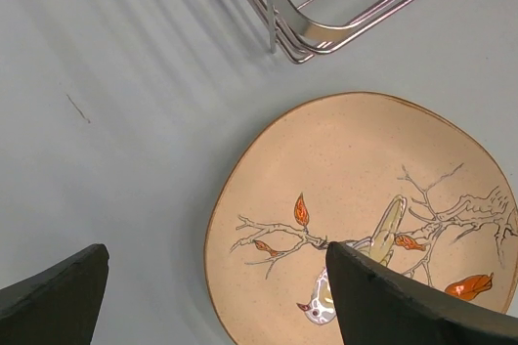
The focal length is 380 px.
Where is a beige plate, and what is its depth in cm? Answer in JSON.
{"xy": [366, 170], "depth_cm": 25.9}
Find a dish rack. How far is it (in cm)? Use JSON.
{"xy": [320, 36], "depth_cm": 16.7}
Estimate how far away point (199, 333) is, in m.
0.271
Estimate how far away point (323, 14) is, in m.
0.261
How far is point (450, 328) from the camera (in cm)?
6.5
